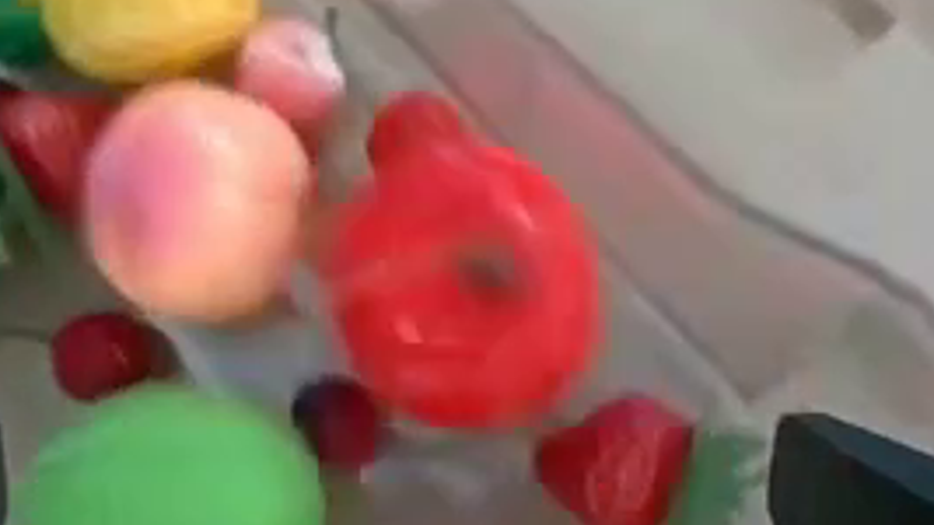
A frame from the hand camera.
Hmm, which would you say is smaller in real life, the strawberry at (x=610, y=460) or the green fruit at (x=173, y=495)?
strawberry

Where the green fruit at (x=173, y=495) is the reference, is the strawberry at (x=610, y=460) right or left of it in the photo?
right

